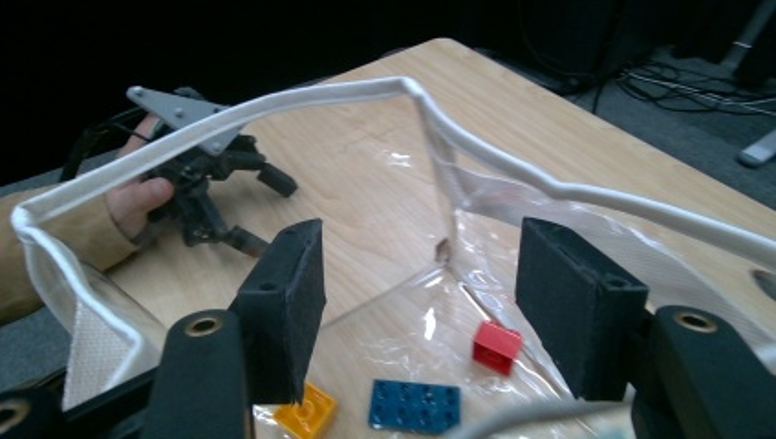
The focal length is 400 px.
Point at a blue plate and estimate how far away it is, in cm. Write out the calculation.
Pixel: (414, 405)
Endpoints: (371, 403), (460, 412)
Size in the image = sqrt((460 - 371)^2 + (412 - 403)^2) = 89 px
True size: about 6.2 cm
Depth = focal length * true size / size in the image = 400 * 6.2 / 89 = 27.9 cm
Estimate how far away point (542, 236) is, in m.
0.089
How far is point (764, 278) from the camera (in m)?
0.347
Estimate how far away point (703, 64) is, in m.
1.752
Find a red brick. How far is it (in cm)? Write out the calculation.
Pixel: (496, 346)
Endpoints: (475, 337), (516, 356)
Size in the image = sqrt((516 - 475)^2 + (356 - 337)^2) = 45 px
True size: about 3.0 cm
Depth = focal length * true size / size in the image = 400 * 3.0 / 45 = 26.7 cm
